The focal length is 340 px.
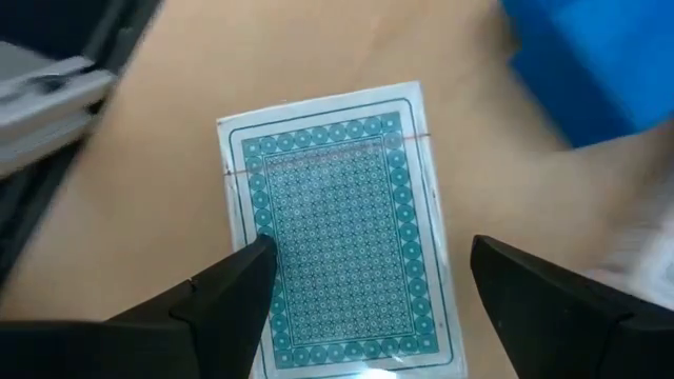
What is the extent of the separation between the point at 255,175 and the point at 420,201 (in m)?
0.05

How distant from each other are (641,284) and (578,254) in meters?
0.02

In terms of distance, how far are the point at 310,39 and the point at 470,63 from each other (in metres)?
0.05

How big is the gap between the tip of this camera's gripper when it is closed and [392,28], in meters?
0.07

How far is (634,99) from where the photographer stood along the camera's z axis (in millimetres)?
83

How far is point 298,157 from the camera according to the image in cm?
9.3

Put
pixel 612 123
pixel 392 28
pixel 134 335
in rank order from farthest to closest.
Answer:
pixel 392 28
pixel 612 123
pixel 134 335

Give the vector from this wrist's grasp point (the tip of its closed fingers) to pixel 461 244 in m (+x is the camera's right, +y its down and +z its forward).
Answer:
(0.029, -0.002, 0.000)

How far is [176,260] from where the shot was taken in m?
0.12

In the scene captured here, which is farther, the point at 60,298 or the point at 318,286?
the point at 60,298

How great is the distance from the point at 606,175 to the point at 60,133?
0.18 meters

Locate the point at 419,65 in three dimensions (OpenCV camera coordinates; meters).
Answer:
(0.026, -0.040, 0.109)

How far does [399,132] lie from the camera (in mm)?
92

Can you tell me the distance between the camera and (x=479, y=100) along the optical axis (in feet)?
0.35

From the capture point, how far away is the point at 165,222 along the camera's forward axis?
120 mm

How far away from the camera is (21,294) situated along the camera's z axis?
4.98 inches

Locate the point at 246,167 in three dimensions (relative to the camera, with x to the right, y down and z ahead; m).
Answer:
(-0.026, -0.007, 0.095)

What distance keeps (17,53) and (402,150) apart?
13.7cm

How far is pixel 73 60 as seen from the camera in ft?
0.40

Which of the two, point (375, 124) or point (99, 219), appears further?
point (99, 219)

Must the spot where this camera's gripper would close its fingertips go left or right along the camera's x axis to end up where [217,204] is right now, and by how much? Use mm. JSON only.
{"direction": "left", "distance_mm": 52}

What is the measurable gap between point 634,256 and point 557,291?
0.06m

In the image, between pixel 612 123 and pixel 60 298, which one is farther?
pixel 60 298

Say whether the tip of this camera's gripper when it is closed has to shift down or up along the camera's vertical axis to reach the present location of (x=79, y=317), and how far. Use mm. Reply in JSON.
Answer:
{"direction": "down", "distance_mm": 28}

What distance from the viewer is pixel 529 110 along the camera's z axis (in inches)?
4.17

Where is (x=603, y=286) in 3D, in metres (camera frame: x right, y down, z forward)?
(0.054, 0.019, 0.069)

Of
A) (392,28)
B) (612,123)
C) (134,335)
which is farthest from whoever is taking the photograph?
(392,28)
